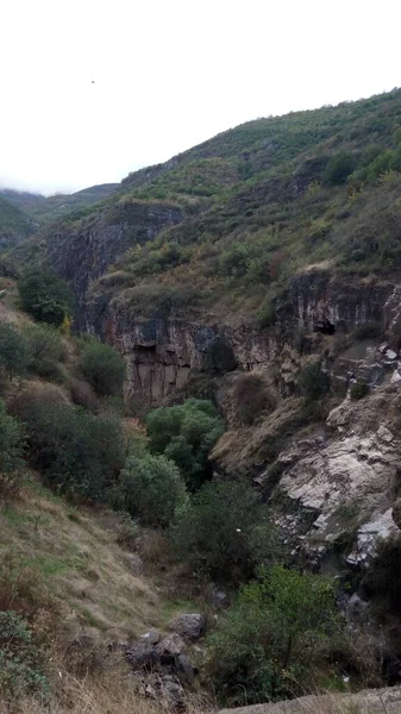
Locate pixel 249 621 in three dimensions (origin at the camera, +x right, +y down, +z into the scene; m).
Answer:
(0.63, 3.41, 7.70)

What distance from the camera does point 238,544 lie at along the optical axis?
11898 mm

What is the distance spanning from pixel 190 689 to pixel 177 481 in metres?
7.56

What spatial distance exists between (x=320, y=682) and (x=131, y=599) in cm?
383

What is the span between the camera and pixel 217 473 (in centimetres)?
1883

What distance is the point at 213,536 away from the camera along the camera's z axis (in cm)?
1191

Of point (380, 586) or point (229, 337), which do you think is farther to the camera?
point (229, 337)

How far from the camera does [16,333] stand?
18391mm

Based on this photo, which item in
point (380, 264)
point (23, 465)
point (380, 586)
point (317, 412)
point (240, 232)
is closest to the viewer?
point (380, 586)

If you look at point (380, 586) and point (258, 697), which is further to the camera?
point (380, 586)

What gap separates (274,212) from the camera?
37.1 metres

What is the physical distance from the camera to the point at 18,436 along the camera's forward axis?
1254 cm

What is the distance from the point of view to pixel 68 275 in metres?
59.7

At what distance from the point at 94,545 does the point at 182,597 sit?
1978 mm

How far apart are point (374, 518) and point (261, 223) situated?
27.3 m

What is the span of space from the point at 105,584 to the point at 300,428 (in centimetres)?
884

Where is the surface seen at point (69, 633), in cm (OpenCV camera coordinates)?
(-171, 362, 782)

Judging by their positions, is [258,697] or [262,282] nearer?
[258,697]

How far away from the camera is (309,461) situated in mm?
15383

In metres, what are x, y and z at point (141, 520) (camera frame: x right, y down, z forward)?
(-1.41, 3.89, 14.20)

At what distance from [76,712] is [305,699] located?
5.46 ft

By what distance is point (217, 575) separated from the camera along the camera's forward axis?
11.9 meters

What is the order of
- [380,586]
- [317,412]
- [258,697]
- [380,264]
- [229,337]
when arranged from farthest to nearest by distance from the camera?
[229,337] → [380,264] → [317,412] → [380,586] → [258,697]
